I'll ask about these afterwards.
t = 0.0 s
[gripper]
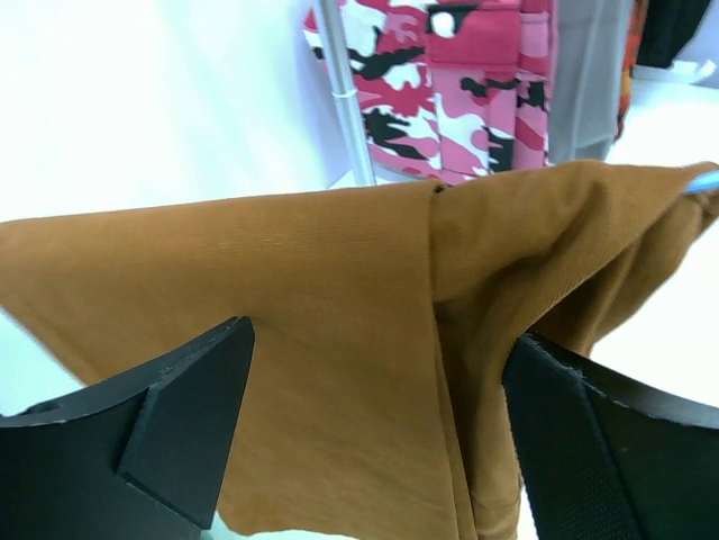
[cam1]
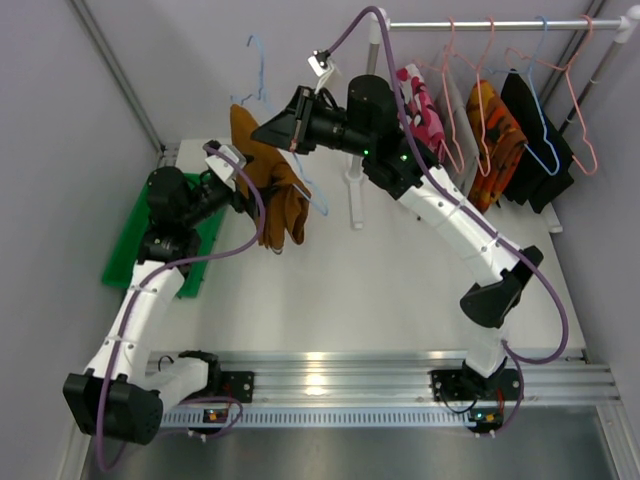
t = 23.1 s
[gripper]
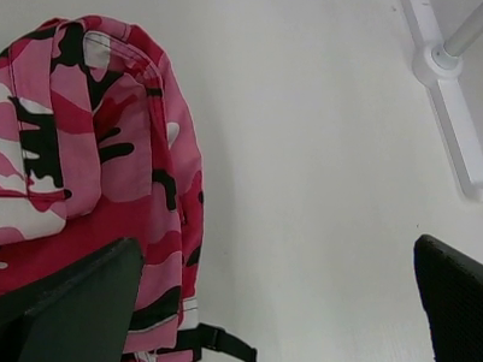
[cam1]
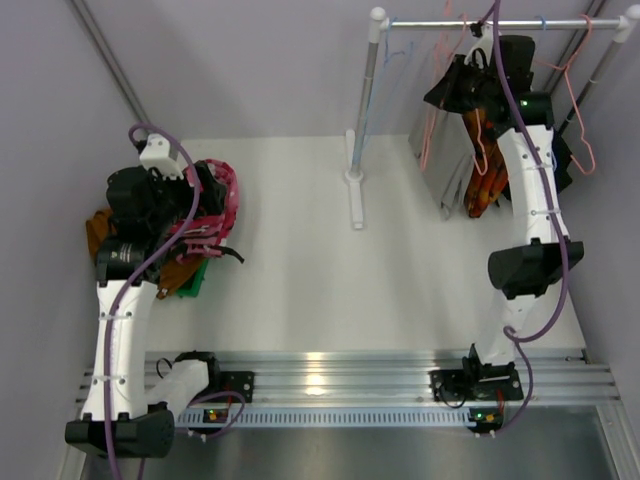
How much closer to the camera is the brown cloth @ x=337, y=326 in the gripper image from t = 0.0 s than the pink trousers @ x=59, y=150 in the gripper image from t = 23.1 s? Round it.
9 in
